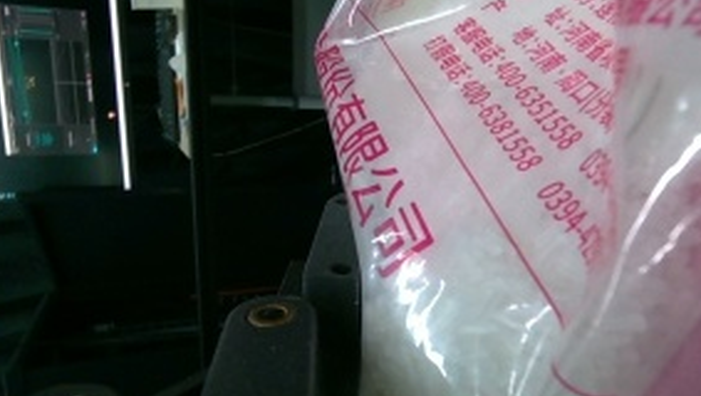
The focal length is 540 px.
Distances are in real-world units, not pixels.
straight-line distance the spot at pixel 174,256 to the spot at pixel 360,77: 209.6cm
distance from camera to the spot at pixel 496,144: 9.2cm
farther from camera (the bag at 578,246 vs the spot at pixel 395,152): the spot at pixel 395,152
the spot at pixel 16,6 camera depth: 162.3cm
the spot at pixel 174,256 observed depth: 209.8cm
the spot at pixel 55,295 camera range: 209.9cm
